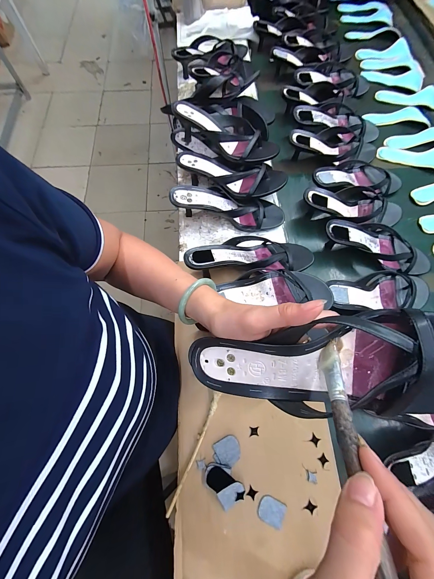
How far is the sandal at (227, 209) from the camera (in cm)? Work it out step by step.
Opposite edges: (169, 197), (284, 222)
Real span ≈ 24.9 cm
Apparent span = sqrt((284 - 169)^2 + (222 - 197)^2) = 118 px
Focal length ≈ 230 px
Distance = focal length * real span / apparent span = 230 * 24.9 / 118 = 48.5 cm
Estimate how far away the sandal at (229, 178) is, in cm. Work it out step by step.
Opposite edges: (176, 163), (287, 181)
Real span ≈ 24.2 cm
Apparent span = sqrt((287 - 176)^2 + (181 - 163)^2) = 112 px
Distance = focal length * real span / apparent span = 230 * 24.2 / 112 = 49.7 cm
